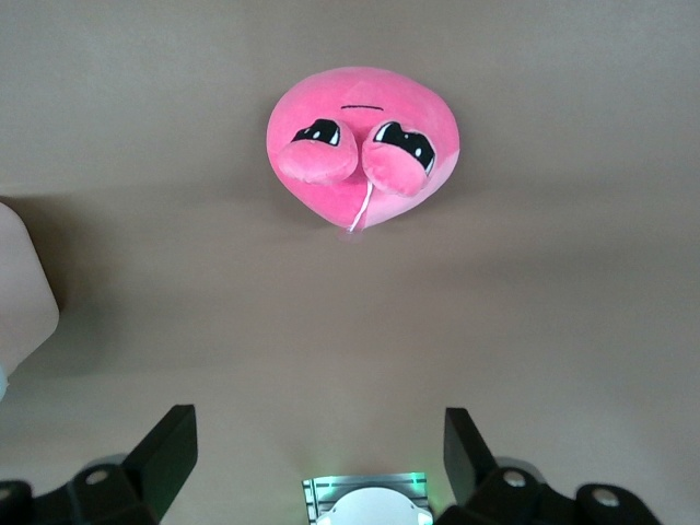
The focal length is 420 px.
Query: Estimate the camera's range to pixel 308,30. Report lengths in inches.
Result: 17.4 in.
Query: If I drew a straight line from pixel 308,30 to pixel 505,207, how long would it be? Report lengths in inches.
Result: 11.7 in.
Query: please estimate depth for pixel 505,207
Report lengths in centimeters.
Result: 50.4 cm.
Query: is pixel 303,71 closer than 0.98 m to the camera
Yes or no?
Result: Yes.
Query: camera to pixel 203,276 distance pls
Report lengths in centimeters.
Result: 54.2 cm.
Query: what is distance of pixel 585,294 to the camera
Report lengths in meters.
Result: 0.542 m.
